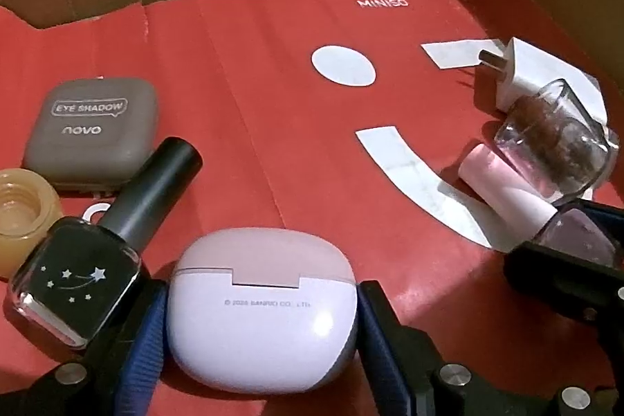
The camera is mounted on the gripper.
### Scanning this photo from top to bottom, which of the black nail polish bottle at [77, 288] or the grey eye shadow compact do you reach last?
the black nail polish bottle

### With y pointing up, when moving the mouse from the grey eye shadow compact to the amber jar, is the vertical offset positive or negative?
negative

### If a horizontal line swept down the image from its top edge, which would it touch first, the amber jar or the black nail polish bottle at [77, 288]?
the amber jar

